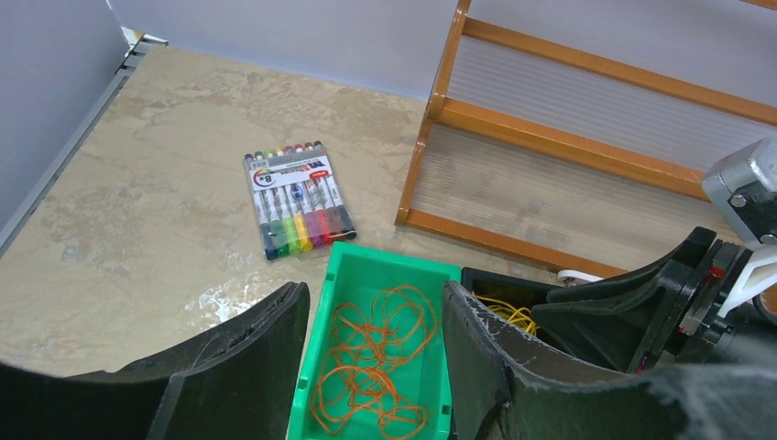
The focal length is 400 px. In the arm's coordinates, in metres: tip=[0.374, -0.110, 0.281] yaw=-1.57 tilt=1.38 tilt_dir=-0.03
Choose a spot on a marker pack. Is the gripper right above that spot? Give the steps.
Marker pack: pixel (303, 215)
Spot straight below the gripper: (344, 393)
Offset right in the image ≈ -0.057 m
Offset up in the image ≈ 0.183 m
Image right, in the arm's axes = (cos(yaw), sin(yaw)) = (cos(-1.57), sin(-1.57)) = (0.001, -1.000)
Image up, in the arm's axes = (-sin(yaw), cos(yaw)) = (1.000, 0.001)
Move = offset right × image right + offset up × image up = -0.057 × (0.001, -1.000) + 0.183 × (1.000, 0.001) = (0.183, 0.057) m
New position = tip + move = (0.374, -0.110) + (0.183, 0.057) = (0.557, -0.053) m
Length of the move = √(0.183² + 0.057²) = 0.192 m
Lined up (within 0.02 m)? 0.192 ≥ 0.02, so no
